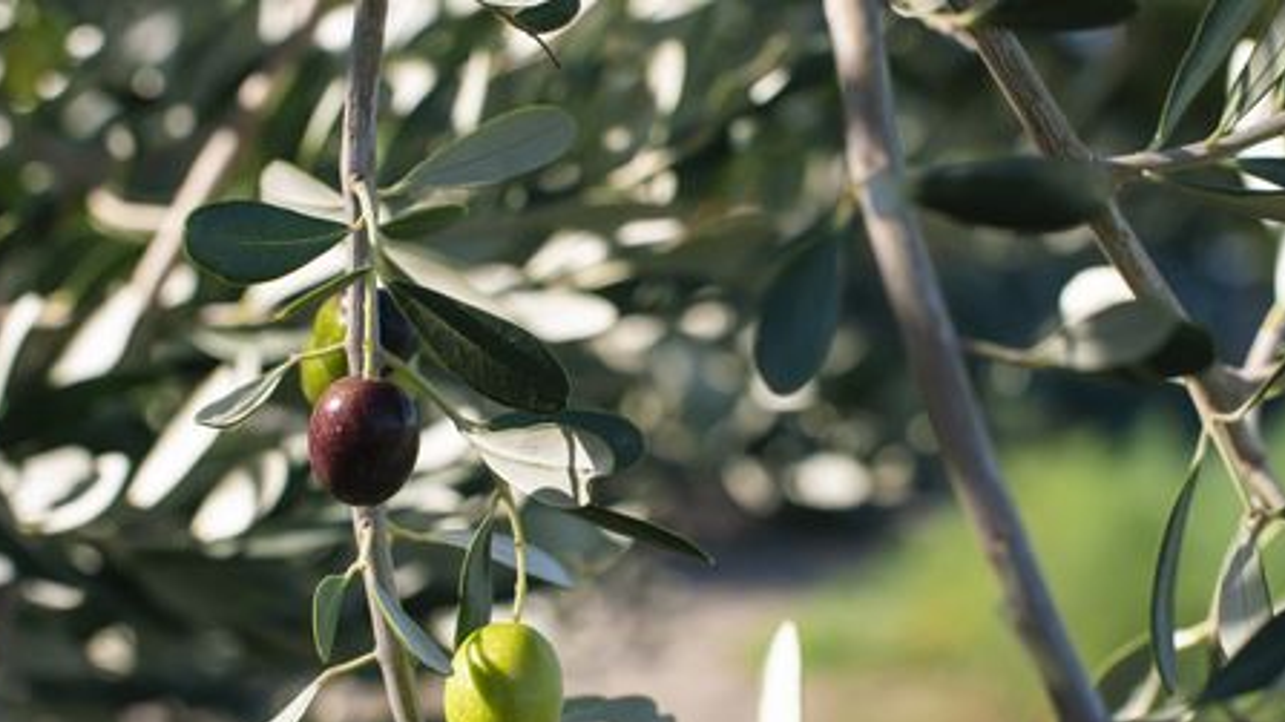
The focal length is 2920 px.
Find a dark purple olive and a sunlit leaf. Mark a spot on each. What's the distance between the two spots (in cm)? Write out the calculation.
Dark purple olive: pixel (363, 441), depth ~ 44.1 cm
Sunlit leaf: pixel (1168, 582), depth ~ 46.6 cm
Difference in the image plane ~ 12.7 cm
Depth difference = 46.6 - 44.1 = 2.5 cm
Straight-line distance = sqrt(difference in the image plane**2 + depth difference**2) = sqrt(12.7**2 + 2.5**2) = 12.9 cm
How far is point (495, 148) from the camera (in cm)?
47.8
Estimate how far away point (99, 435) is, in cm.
70.1
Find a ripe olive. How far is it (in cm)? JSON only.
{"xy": [504, 697], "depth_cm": 45.4}
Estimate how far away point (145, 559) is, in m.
0.704
